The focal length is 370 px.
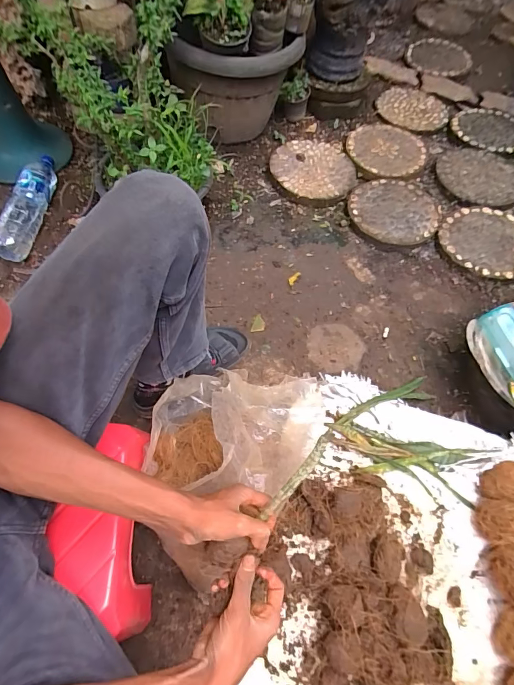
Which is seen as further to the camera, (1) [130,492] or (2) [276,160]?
(2) [276,160]

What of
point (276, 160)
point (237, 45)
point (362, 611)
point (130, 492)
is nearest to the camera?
point (130, 492)

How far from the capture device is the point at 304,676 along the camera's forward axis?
583 millimetres

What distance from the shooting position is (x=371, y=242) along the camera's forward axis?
1012 mm

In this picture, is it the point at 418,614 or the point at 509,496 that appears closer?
the point at 418,614

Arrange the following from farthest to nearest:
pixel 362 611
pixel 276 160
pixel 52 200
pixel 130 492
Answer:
1. pixel 276 160
2. pixel 52 200
3. pixel 362 611
4. pixel 130 492

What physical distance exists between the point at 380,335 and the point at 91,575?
72.5cm

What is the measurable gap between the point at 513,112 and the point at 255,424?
4.492 feet

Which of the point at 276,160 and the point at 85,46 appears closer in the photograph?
the point at 85,46

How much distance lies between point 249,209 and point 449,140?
69.8 centimetres

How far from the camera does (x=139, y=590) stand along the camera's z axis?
0.556m

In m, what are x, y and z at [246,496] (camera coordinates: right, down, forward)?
(-0.016, 0.195, 0.474)

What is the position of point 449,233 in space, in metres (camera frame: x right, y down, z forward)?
(0.499, -0.287, 1.013)

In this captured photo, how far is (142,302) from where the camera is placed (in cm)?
36.4

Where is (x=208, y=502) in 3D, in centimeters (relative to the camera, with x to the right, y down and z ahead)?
(-6.1, 19.1, 44.1)

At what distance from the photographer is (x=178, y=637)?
23.43 inches

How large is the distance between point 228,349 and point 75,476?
43.1 centimetres

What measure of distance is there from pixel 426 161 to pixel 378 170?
0.170m

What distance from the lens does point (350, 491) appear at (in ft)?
2.177

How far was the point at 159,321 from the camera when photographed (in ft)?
1.528

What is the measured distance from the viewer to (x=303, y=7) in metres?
0.855

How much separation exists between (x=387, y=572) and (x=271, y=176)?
0.978 metres

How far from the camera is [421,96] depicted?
1.278 m
